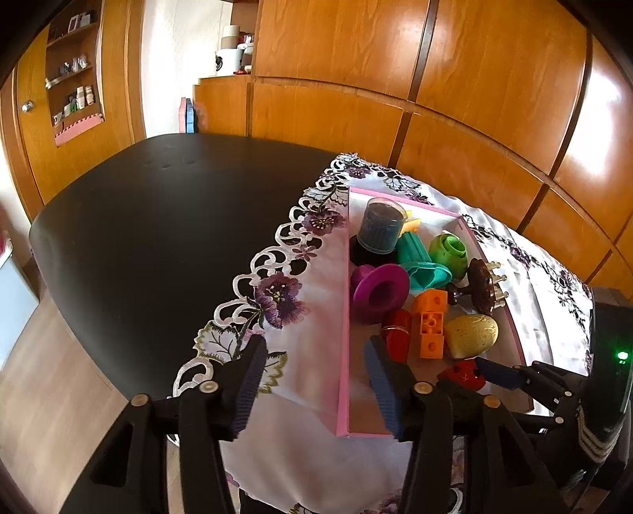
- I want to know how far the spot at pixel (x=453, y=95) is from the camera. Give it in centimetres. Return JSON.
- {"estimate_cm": 33.7}
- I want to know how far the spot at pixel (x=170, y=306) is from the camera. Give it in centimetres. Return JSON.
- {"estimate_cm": 20.3}
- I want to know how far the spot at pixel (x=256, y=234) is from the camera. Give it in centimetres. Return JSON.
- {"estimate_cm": 28.5}
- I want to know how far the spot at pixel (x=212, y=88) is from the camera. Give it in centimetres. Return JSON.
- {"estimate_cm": 51.7}
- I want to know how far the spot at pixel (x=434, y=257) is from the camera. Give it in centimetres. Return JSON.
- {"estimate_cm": 25.0}
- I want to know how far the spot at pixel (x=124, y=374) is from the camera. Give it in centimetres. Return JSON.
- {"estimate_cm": 15.0}
